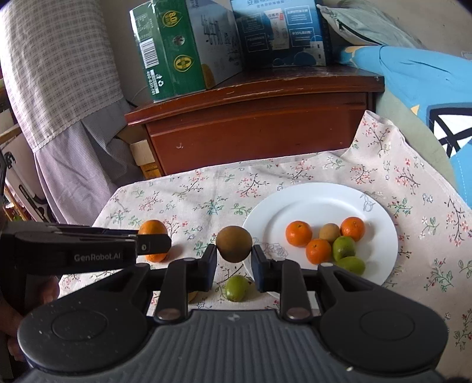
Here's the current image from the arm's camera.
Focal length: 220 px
Q: The small brown fruit at 330,232 and the brown round fruit at 234,243: which one is nearer to the camera?
A: The brown round fruit.
Q: Set the gripper width for the green fruit at 236,287: how wide is it?
A: 2.8 centimetres.
Q: Which object has the greater depth, the green fruit at 236,287 or the white plate?
A: The white plate.
